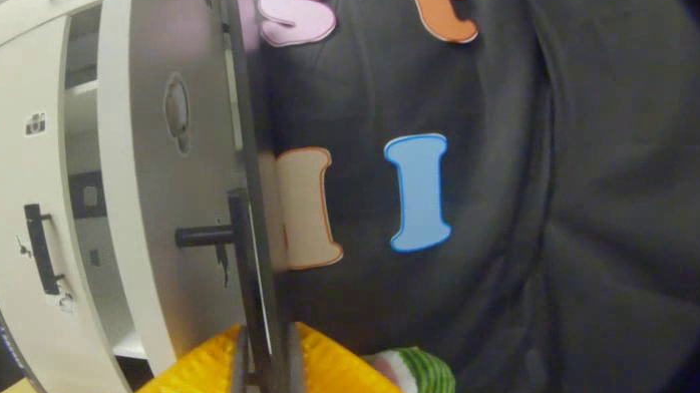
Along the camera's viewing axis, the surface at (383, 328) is 80.7 cm out.
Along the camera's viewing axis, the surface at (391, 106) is 71.6 cm out.
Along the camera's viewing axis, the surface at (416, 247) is 77.7 cm out.
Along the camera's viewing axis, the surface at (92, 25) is 31.9 cm out.
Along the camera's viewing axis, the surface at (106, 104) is 9.0 cm out.
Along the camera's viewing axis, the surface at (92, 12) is 28.7 cm out.
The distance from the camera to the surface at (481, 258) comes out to 80.2 cm.
